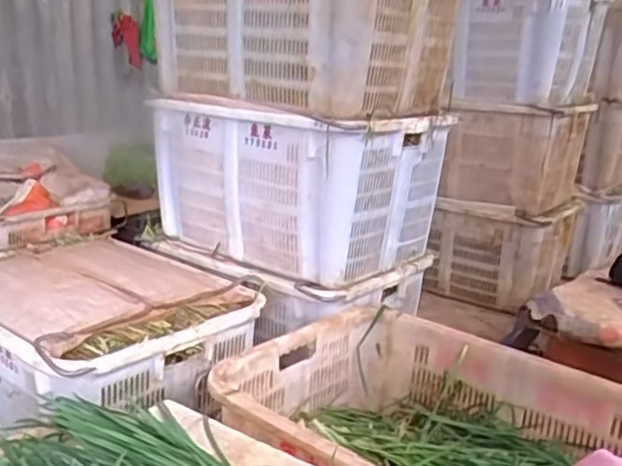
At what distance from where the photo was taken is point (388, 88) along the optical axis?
1457mm

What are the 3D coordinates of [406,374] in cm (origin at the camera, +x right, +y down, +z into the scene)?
(20.1, 30.0, 136.1)

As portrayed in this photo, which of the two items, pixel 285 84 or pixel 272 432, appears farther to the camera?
pixel 285 84

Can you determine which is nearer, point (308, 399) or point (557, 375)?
point (557, 375)

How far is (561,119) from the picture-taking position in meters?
2.608

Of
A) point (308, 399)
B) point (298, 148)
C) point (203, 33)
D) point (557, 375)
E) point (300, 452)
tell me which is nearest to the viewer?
point (300, 452)

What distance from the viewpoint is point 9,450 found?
734mm

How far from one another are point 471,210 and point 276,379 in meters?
1.613

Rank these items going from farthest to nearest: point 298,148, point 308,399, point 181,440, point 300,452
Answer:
1. point 298,148
2. point 308,399
3. point 300,452
4. point 181,440

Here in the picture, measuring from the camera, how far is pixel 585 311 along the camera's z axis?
134.6 centimetres

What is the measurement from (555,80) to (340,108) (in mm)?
1670

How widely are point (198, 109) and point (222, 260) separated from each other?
38.3 centimetres

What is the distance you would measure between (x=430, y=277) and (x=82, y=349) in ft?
6.226

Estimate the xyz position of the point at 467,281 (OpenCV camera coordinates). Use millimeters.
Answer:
(647, 201, 2698)

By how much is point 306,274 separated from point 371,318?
20.9 centimetres

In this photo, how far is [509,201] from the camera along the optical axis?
2617 mm

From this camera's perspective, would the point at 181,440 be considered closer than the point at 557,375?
Yes

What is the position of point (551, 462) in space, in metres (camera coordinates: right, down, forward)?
(0.394, 0.375, 1.050)

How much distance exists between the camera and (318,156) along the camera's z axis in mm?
1364

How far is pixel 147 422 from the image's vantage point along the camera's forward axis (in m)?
0.825

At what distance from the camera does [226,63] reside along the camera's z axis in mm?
1560

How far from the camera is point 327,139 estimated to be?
4.366ft

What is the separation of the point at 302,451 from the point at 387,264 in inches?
31.90
